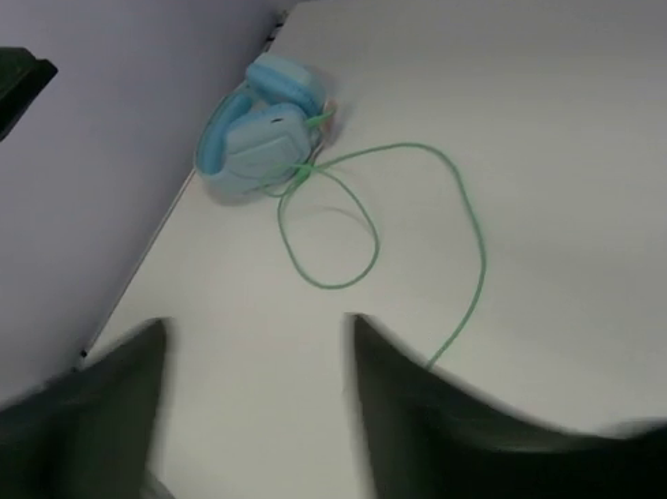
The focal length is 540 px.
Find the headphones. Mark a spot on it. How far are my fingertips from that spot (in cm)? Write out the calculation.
Where the fingertips would meet: pixel (259, 326), depth ~ 14.9 cm
Headphones: pixel (262, 132), depth ~ 62.6 cm
Ahead = object depth - fingertip depth = 62.6 - 14.9 = 47.7 cm
Right of the fingertips ~ -1.3 cm
Down from the fingertips ~ -16.2 cm
Straight-line distance = sqrt(ahead**2 + right**2 + down**2) = sqrt(47.7**2 + (-1.3)**2 + (-16.2)**2) = 50.4 cm
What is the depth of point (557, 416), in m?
0.38
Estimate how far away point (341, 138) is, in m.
0.66
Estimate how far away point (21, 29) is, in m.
0.69
